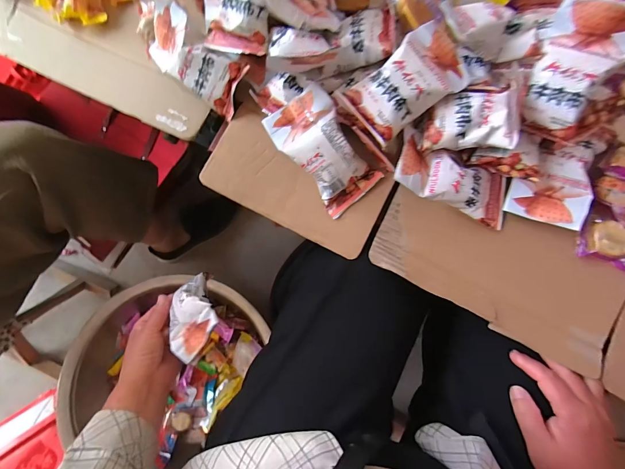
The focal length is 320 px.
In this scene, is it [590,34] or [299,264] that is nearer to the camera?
[590,34]

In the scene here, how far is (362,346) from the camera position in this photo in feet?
1.214

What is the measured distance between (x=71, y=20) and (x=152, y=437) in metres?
0.553

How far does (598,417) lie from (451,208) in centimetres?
25.2

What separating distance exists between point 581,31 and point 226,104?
0.381 m

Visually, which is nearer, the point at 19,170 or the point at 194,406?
the point at 19,170

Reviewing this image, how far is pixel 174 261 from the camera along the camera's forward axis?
2.783ft

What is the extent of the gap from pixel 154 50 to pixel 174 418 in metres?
0.735

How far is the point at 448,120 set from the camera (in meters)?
0.334

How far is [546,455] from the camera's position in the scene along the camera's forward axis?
326 millimetres

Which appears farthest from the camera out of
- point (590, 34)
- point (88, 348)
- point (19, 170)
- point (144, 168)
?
point (88, 348)

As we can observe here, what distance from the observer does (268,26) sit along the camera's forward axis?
36.9 cm

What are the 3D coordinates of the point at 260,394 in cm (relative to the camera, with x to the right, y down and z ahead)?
(-5.8, 17.9, 36.1)

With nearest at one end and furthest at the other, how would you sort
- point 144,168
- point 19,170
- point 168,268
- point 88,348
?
point 19,170
point 144,168
point 88,348
point 168,268

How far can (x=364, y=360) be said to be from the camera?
0.367 m

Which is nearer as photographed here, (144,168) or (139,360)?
(139,360)

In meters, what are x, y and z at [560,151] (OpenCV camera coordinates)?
(0.276, -0.093, 0.359)

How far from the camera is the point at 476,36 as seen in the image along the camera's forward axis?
31.6 centimetres

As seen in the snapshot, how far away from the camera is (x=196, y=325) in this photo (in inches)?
16.87

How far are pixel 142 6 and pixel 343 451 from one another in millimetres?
577

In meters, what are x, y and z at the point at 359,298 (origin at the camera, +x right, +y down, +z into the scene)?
(0.055, 0.074, 0.377)

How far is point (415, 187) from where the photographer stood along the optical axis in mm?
339

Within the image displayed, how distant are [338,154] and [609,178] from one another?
312 millimetres
